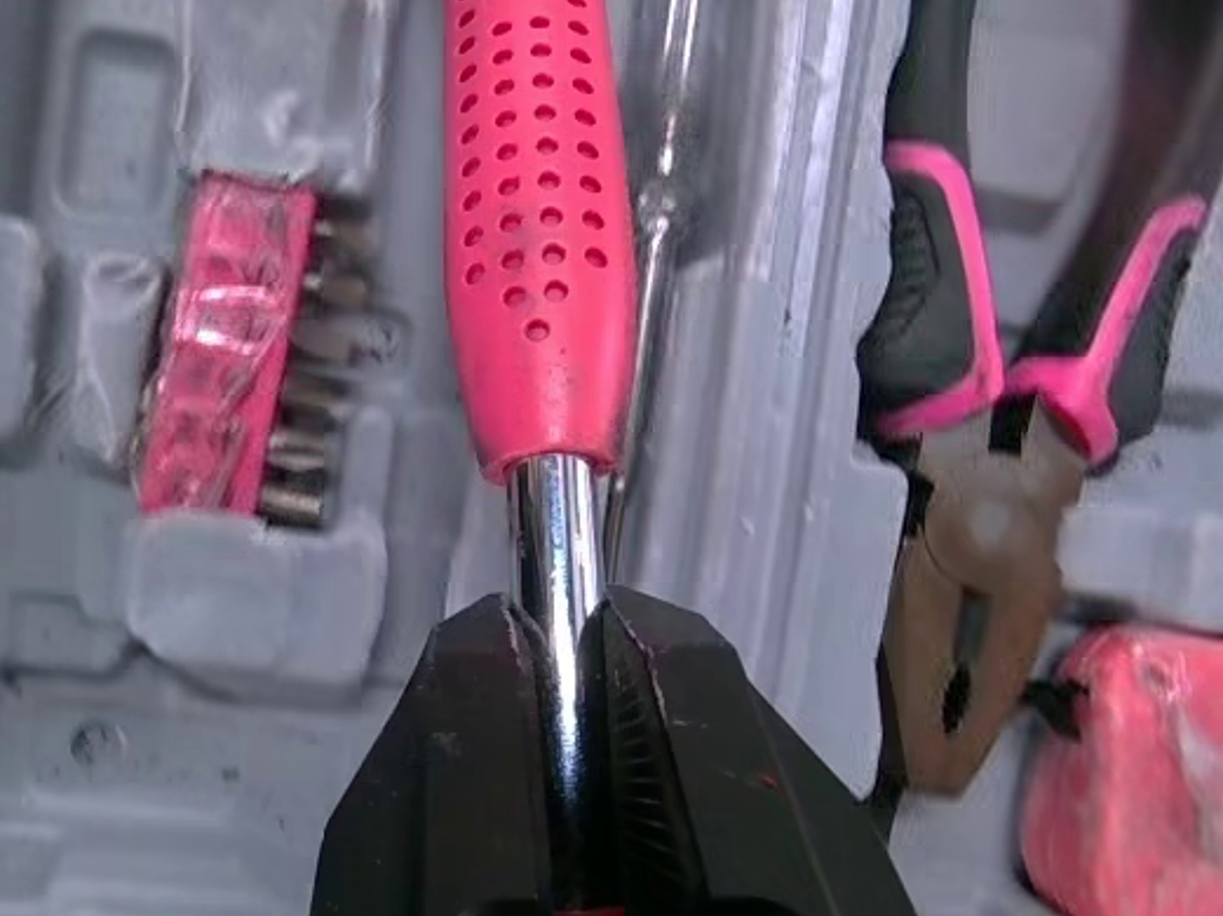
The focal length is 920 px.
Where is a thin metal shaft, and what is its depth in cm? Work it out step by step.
Pixel: (555, 527)
Edge pixels: (547, 456), (584, 903)
Size in the image = √((584 - 547)² + (903 - 456)²) = 449 px
Real size ≈ 4.7 cm
Depth = focal length × real size / size in the image = 920 × 4.7 / 449 = 9.6 cm
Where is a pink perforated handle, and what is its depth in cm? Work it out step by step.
Pixel: (538, 257)
Edge pixels: (444, 232), (630, 224)
Size in the image = √((630 - 444)² + (232 - 224)²) = 186 px
Real size ≈ 2.3 cm
Depth = focal length × real size / size in the image = 920 × 2.3 / 186 = 11.4 cm
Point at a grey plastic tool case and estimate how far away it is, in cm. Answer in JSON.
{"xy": [116, 715], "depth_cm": 12.5}
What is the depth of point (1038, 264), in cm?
14.0
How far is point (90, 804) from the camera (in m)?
0.128
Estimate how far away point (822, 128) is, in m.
0.128
